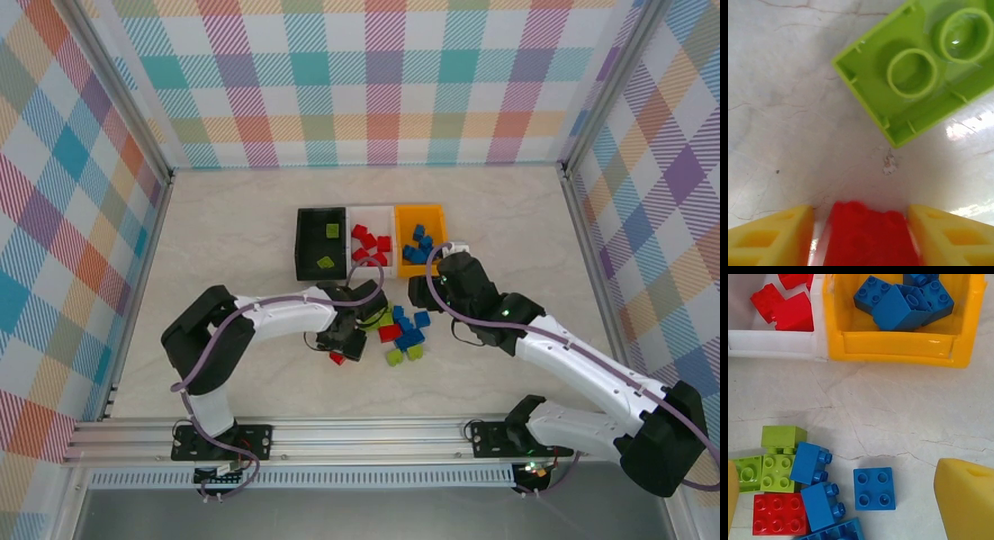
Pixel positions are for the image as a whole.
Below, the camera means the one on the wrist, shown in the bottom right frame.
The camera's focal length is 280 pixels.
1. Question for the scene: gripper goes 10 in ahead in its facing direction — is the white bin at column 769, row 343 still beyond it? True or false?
false
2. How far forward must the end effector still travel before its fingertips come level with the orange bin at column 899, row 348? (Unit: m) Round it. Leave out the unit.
0.16
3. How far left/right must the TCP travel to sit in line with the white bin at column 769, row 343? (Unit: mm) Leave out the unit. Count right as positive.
-62
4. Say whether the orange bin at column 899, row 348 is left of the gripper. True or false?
false
